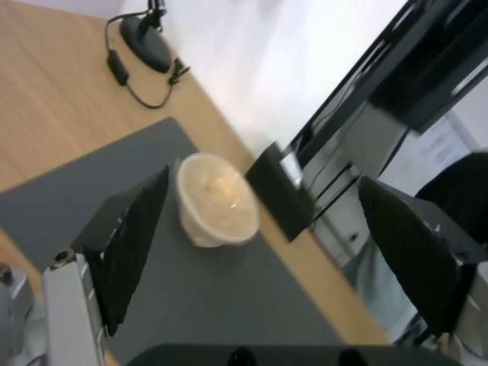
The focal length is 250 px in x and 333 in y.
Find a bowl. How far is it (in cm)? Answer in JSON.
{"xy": [218, 199], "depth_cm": 51.2}
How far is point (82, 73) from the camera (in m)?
0.461
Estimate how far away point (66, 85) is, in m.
0.419
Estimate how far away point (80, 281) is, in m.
0.069
